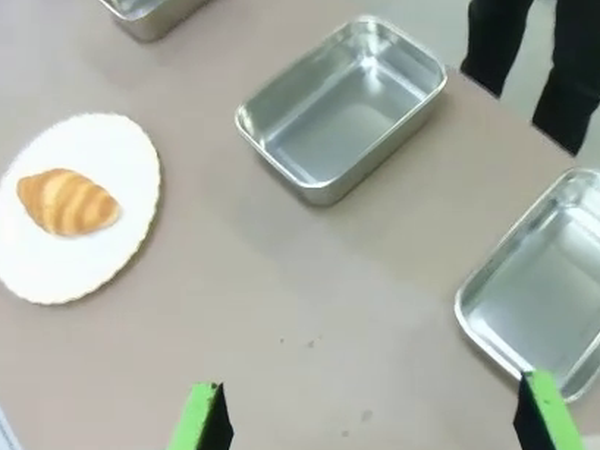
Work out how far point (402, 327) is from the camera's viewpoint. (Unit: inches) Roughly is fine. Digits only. 17
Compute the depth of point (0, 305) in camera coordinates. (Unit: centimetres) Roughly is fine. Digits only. 52
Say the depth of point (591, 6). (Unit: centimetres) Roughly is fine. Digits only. 81
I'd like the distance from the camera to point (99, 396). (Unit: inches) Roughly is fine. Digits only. 18
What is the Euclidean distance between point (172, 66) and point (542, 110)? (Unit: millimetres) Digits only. 976
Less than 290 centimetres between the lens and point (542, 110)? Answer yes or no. yes
